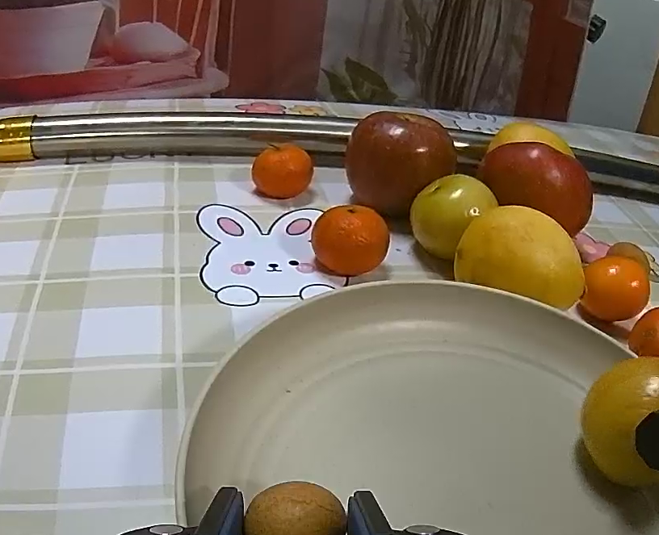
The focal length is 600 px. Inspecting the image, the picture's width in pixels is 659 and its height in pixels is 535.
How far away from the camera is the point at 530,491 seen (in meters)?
0.19

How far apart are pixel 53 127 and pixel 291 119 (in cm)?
15.8

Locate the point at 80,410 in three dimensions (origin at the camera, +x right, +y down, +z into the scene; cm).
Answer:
(-9.1, 5.0, 20.2)

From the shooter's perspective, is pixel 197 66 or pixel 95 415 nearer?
pixel 95 415

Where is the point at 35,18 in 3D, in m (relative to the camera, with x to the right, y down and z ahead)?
(-0.321, -0.295, 0.583)

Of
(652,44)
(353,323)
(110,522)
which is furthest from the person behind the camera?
(652,44)

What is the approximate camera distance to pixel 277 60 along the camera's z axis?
71.3 cm

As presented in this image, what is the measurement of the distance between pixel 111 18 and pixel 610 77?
2.976 ft

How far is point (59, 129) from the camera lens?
365mm

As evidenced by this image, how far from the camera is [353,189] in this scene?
34.9 cm

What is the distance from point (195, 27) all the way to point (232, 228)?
0.44 m

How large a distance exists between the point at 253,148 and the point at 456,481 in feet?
0.89

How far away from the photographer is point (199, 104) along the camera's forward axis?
499 millimetres

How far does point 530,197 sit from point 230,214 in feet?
0.55

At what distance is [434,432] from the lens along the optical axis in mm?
211

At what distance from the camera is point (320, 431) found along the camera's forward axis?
0.667 feet

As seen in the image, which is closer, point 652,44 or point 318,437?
point 318,437

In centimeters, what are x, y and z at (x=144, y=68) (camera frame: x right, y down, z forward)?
(-21.1, -24.1, 66.2)

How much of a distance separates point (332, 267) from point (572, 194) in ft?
0.48

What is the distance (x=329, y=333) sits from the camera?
232 millimetres

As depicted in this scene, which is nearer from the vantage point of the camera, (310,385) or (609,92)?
(310,385)

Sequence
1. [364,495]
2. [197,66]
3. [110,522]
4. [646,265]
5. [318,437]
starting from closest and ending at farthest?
[364,495]
[110,522]
[318,437]
[646,265]
[197,66]

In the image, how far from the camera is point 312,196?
36.6 centimetres
